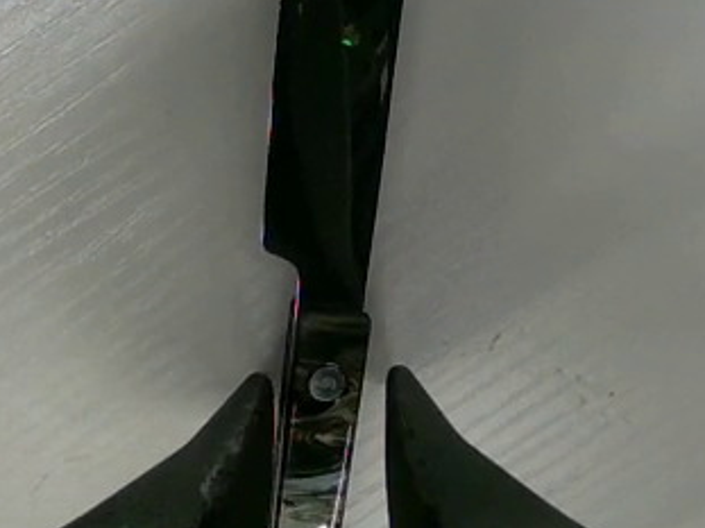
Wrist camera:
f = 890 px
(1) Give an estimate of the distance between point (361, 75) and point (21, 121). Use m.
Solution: The distance is about 0.049m.
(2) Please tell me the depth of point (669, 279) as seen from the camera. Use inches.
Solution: That's 6.1in.
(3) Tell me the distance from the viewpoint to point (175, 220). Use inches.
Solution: Around 5.3in.
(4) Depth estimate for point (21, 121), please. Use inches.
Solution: 4.9in.
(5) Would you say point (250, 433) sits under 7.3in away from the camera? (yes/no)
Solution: yes
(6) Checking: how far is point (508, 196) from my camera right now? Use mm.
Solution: Depth: 144mm.
